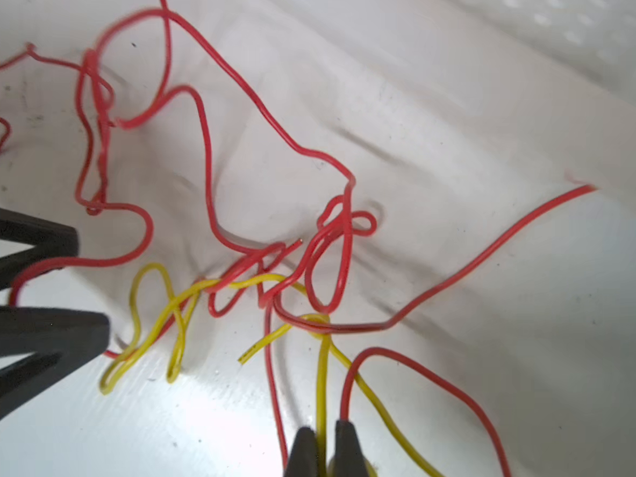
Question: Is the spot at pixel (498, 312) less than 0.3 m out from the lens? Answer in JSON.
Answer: {"answer": true}

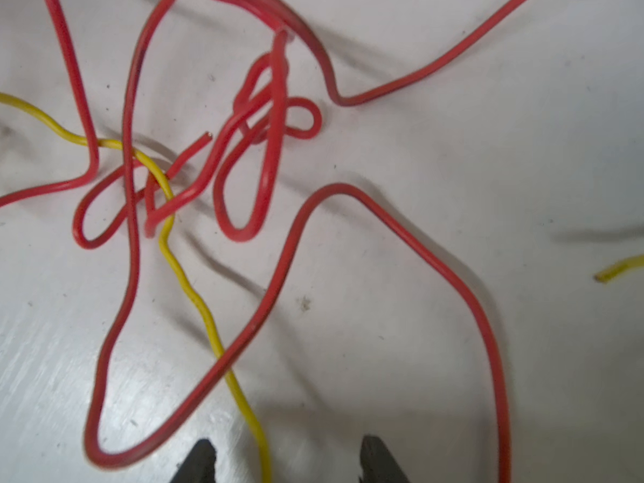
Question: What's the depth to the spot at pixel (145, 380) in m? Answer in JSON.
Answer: {"answer_m": 0.110}

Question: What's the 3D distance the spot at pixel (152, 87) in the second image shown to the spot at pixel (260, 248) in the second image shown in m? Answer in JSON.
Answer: {"answer_m": 0.070}

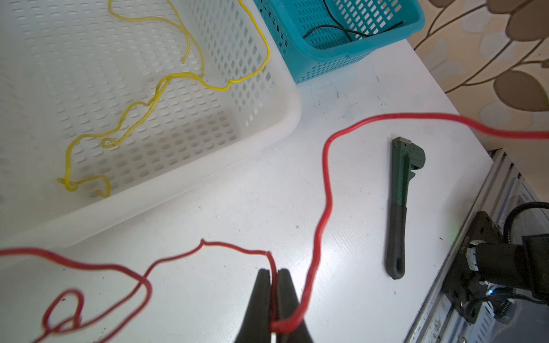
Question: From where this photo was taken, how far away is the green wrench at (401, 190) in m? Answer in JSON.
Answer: {"answer_m": 0.325}

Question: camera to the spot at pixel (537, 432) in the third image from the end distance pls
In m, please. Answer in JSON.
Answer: {"answer_m": 0.143}

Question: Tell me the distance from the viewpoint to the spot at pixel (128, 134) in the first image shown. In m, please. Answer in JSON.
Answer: {"answer_m": 0.209}

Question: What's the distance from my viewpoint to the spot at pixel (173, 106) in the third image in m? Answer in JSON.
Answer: {"answer_m": 0.245}

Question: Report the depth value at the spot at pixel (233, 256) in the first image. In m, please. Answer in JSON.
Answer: {"answer_m": 0.183}

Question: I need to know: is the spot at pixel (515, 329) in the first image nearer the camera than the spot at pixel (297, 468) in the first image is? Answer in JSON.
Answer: {"answer": false}

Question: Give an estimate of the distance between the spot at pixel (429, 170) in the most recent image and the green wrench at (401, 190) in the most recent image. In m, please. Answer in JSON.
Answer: {"answer_m": 0.111}

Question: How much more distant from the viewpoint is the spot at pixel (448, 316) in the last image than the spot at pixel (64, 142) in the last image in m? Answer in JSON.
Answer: {"answer_m": 0.108}

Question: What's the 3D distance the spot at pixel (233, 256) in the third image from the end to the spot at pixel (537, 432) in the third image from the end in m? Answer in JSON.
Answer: {"answer_m": 0.150}

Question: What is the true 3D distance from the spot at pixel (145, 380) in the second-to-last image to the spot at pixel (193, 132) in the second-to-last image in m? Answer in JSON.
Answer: {"answer_m": 0.079}

